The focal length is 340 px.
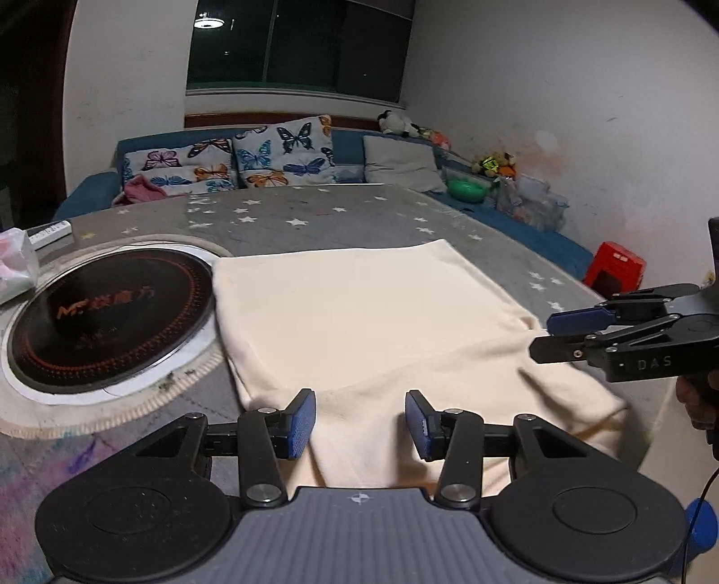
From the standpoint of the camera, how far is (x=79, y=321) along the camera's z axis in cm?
22.0

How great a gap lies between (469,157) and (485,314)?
2.535 metres

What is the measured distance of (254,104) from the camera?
6.506 feet

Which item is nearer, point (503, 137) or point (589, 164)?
point (589, 164)

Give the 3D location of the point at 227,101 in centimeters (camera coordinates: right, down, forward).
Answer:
(-94.6, -152.3, 186.7)

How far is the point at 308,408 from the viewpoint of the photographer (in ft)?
0.407

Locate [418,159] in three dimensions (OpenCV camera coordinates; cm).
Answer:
(41.1, -112.5, 218.5)

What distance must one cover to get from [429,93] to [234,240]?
2942 millimetres

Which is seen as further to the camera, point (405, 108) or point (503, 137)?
point (405, 108)

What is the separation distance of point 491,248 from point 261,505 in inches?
19.44

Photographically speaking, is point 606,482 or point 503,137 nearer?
point 606,482

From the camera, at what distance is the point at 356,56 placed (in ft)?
7.658

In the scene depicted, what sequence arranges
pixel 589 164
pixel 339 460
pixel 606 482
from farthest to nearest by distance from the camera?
1. pixel 589 164
2. pixel 339 460
3. pixel 606 482

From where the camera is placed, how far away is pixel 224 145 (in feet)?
5.030

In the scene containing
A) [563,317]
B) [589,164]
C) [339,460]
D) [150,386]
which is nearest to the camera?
[339,460]

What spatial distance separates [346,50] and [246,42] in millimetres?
913

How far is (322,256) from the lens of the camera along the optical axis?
0.354 m

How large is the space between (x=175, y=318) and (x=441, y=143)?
2701 millimetres

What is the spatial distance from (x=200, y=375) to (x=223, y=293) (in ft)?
0.294

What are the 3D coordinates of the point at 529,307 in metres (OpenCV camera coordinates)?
(0.188, -0.010, 0.340)

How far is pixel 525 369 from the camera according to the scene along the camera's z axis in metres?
0.221

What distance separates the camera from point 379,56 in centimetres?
242.5

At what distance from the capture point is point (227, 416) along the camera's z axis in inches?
7.03
